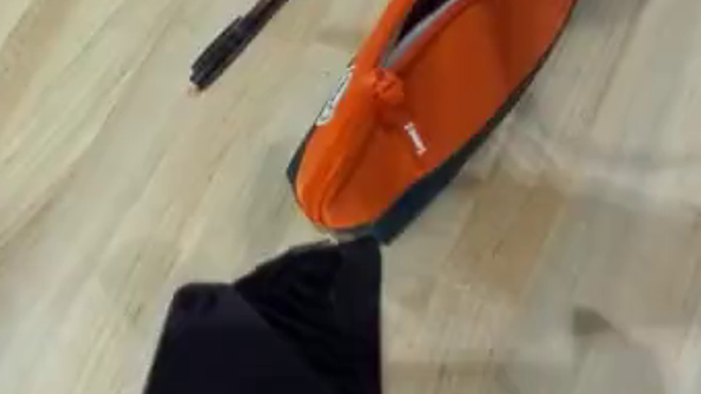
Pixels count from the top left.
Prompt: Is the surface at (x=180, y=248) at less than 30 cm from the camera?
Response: no

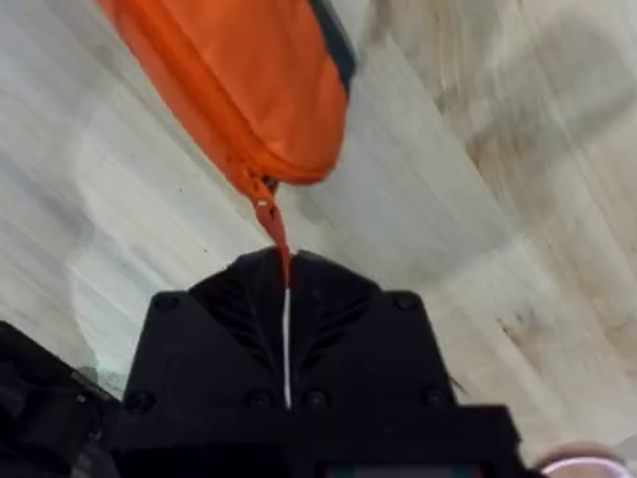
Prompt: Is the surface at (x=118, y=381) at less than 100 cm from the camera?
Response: yes

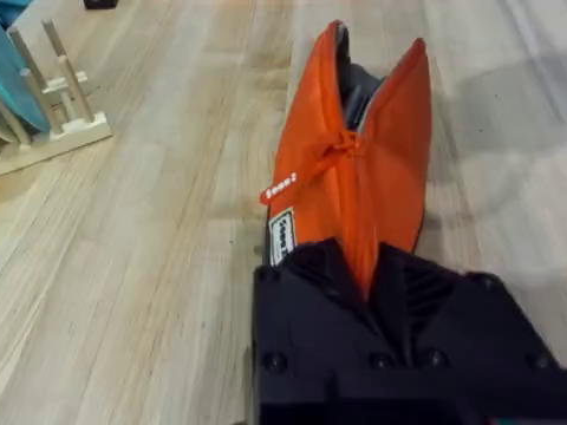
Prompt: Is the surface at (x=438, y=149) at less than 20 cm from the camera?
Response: no

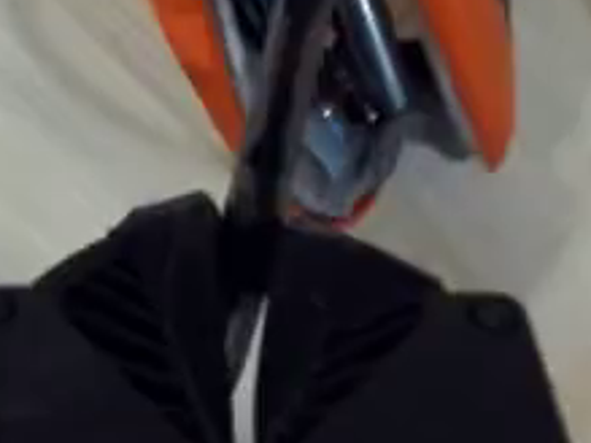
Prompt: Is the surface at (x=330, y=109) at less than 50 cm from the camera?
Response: yes

